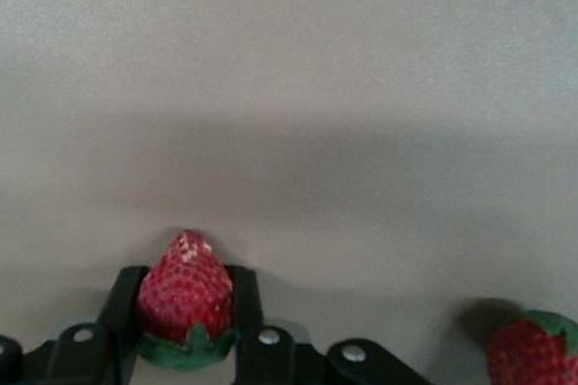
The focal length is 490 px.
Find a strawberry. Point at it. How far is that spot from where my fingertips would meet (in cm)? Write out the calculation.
Where the fingertips would meet: at (190, 299), depth ≈ 16.4 cm
Strawberry: at (187, 290), depth ≈ 13.5 cm
Ahead = object depth - fingertip depth = 13.5 - 16.4 = -2.9 cm
Right of the fingertips ≈ 0.1 cm
Down from the fingertips ≈ -1.3 cm
Distance = sqrt(ahead^2 + right^2 + down^2) = sqrt((-2.9)^2 + 0.1^2 + (-1.3)^2) = 3.2 cm
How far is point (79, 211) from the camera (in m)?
0.152
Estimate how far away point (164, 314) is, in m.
0.133
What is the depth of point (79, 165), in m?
0.150
